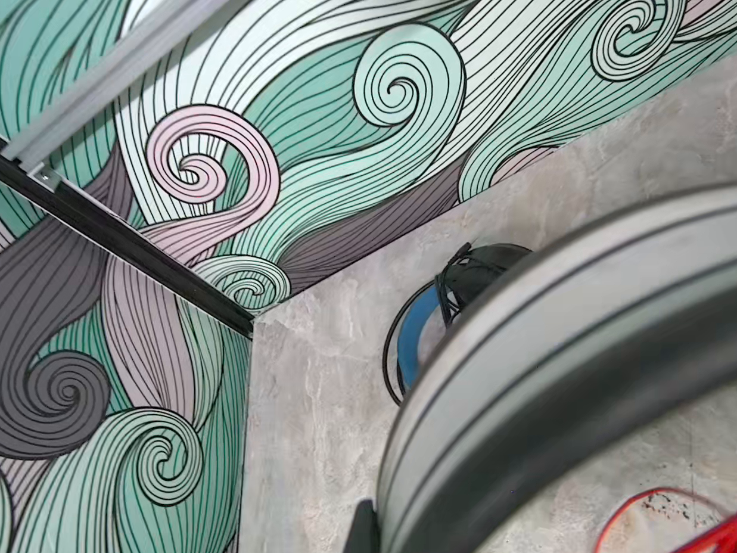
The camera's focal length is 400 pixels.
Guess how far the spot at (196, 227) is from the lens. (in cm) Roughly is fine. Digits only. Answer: 64
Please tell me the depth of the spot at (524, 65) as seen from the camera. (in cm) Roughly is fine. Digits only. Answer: 52
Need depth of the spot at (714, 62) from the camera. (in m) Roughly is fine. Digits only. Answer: 0.51
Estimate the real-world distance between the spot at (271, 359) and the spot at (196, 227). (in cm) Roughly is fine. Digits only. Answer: 23
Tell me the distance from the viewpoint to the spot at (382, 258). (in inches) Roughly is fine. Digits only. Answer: 26
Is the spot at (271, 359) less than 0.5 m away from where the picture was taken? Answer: no
